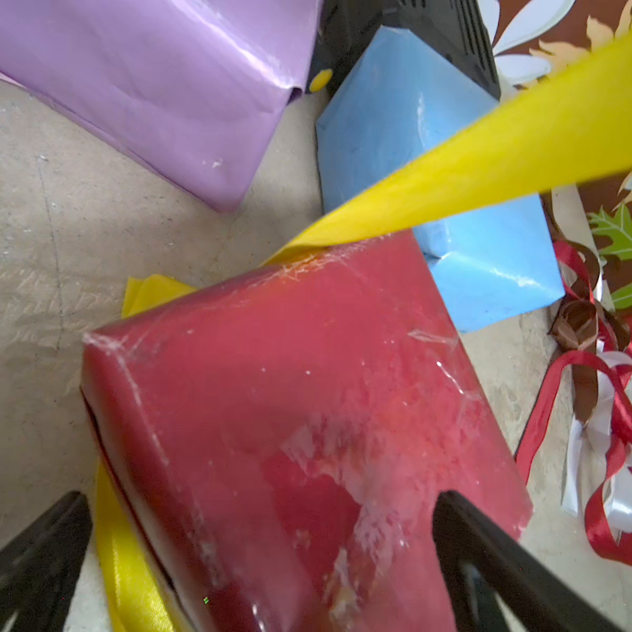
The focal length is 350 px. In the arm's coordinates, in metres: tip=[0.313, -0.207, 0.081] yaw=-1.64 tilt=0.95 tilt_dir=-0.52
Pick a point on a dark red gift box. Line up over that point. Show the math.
Dark red gift box: pixel (288, 404)
Going straight down, the gripper lands at: (267, 513)
Offset right in the image ≈ -0.001 m
Offset up in the image ≈ 0.025 m
Image right, in the arm's axes = (cos(yaw), sin(yaw)) = (cos(-1.64), sin(-1.64)) = (-0.069, -0.998)
Image up, in the arm's axes = (-sin(yaw), cos(yaw)) = (0.998, -0.069)
Move = offset right × image right + offset up × image up = -0.001 × (-0.069, -0.998) + 0.025 × (0.998, -0.069) = (0.025, -0.001) m
Target = tip + move = (0.313, -0.207) + (0.025, -0.001) = (0.338, -0.208) m
Distance to move = √(0.025² + (-0.001)²) = 0.025 m
Lined up before moving (within 0.02 m)? 0.025 ≥ 0.02, so no
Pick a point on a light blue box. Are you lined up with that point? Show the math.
Light blue box: pixel (404, 101)
Going straight down, the gripper lands at: (267, 513)
Offset right in the image ≈ 0.075 m
Offset up in the image ≈ 0.173 m
Image right, in the arm's axes = (cos(yaw), sin(yaw)) = (cos(-1.64), sin(-1.64)) = (-0.069, -0.998)
Image up, in the arm's axes = (-sin(yaw), cos(yaw)) = (0.998, -0.069)
Move = offset right × image right + offset up × image up = 0.075 × (-0.069, -0.998) + 0.173 × (0.998, -0.069) = (0.167, -0.087) m
Target = tip + move = (0.313, -0.207) + (0.167, -0.087) = (0.480, -0.294) m
Distance to move = √(0.167² + (-0.087)²) = 0.188 m
Lined up (within 0.02 m)? 0.188 ≥ 0.02, so no
